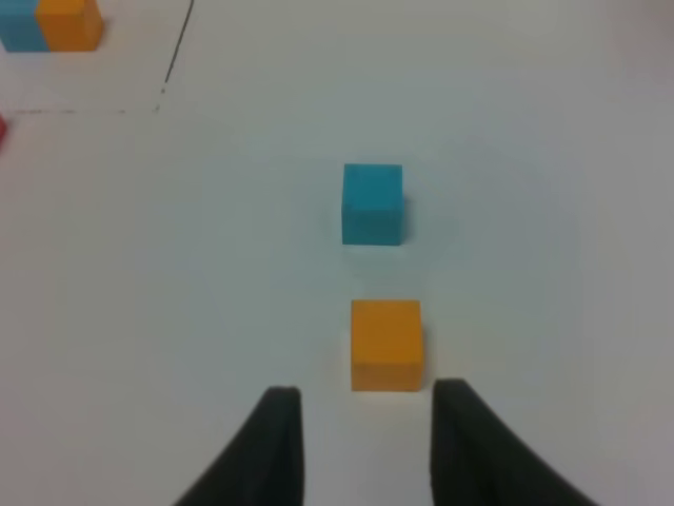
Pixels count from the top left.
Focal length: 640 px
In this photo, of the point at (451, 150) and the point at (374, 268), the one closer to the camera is the point at (374, 268).
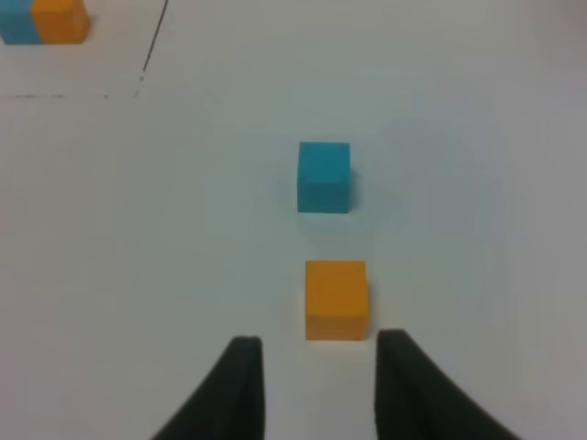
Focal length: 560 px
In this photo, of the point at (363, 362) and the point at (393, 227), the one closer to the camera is the point at (363, 362).
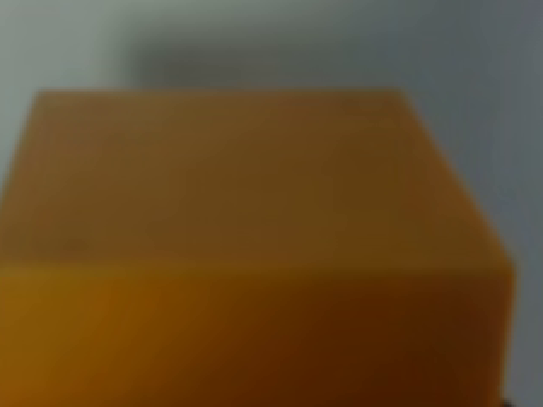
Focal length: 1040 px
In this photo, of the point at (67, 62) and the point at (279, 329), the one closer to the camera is the point at (279, 329).
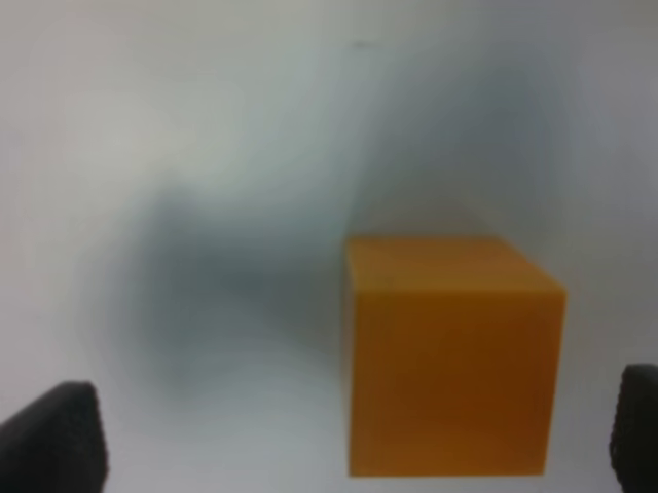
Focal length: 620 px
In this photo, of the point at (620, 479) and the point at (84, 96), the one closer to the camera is the point at (620, 479).
